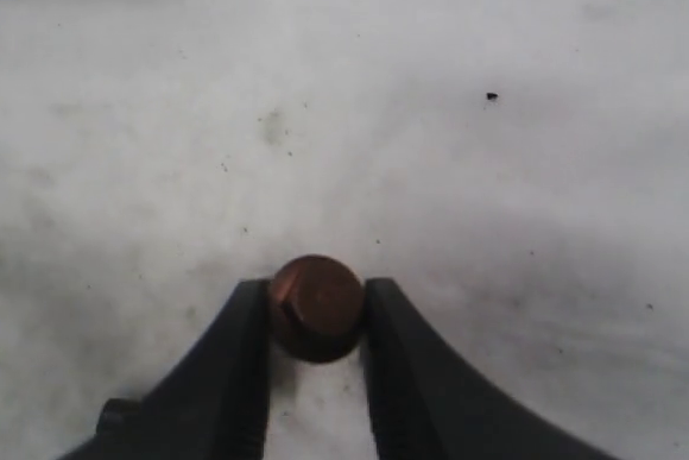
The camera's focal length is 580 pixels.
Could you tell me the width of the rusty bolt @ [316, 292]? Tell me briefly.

Best guess: 1.7 centimeters.

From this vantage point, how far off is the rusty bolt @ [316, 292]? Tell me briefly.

It's roughly 10.6 centimeters from the lens.

